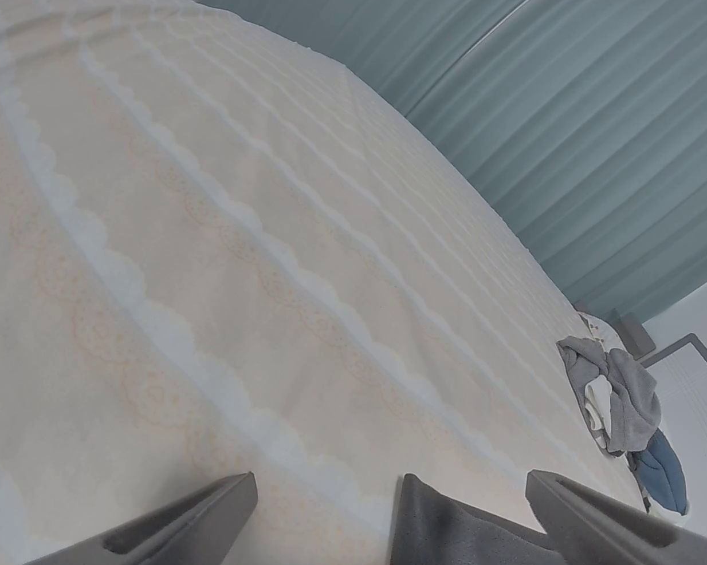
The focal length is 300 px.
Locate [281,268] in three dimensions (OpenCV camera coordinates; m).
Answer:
(-0.038, -0.008, 0.157)

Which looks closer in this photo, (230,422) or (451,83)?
(230,422)

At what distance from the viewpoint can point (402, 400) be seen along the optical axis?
14.7 cm

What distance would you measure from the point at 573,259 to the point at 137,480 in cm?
171.6

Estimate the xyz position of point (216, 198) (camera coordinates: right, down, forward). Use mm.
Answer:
(-76, -48, 161)

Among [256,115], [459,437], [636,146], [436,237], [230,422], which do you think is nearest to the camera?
[230,422]

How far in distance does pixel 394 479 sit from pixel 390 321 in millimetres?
96

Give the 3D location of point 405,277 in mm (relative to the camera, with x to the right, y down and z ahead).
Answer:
(41, -4, 234)

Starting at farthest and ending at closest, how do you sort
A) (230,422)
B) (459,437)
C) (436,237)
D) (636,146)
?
(636,146)
(436,237)
(459,437)
(230,422)

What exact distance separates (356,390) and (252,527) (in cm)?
7.5

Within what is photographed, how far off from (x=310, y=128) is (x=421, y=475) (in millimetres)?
345

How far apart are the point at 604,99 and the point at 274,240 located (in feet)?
5.313

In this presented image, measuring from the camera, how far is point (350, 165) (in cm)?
32.0

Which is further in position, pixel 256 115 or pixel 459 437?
pixel 256 115

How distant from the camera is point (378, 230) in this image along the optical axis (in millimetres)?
258

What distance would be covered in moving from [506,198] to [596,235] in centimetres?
50.4

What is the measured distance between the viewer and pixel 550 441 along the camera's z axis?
8.73 inches

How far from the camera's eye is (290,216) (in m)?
0.192

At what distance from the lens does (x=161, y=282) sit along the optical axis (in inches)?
4.35

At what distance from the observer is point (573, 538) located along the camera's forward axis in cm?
4.5

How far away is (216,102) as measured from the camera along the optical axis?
0.237 meters

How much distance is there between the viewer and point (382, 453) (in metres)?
0.117
